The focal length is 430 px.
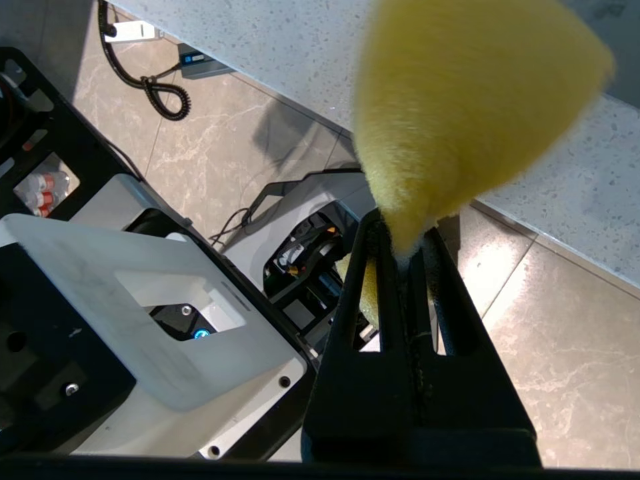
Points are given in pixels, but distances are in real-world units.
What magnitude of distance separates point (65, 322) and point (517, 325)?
1261 millimetres

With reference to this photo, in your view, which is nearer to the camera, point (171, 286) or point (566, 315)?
point (171, 286)

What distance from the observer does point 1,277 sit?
219 mm

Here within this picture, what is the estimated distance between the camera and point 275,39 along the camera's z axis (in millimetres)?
372

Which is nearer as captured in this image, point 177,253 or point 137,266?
point 137,266

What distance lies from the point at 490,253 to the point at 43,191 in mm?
1097

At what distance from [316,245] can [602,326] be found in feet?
2.726

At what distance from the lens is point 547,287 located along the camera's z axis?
1.177m

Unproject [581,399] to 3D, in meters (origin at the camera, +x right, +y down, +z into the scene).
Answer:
(0.767, 0.469, 1.187)

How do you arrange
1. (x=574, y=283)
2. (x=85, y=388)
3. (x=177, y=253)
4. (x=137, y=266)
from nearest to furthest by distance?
1. (x=85, y=388)
2. (x=137, y=266)
3. (x=177, y=253)
4. (x=574, y=283)

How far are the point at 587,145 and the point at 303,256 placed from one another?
95.0 cm

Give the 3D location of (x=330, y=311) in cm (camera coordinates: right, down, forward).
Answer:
(2.8, 18.3, 110.5)

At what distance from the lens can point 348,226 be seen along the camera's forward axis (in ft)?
3.684

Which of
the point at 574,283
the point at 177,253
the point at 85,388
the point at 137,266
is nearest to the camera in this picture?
the point at 85,388

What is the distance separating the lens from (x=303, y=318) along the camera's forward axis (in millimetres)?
1118

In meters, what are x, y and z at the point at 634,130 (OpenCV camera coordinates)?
(0.209, -0.073, 0.267)

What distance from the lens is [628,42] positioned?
44.3 cm

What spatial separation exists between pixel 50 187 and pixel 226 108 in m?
1.071

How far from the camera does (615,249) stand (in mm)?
280

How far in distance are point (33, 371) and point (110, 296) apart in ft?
0.193

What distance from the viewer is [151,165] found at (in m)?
1.689

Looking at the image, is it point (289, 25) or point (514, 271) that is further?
point (514, 271)

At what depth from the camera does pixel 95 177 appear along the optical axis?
19.45 inches
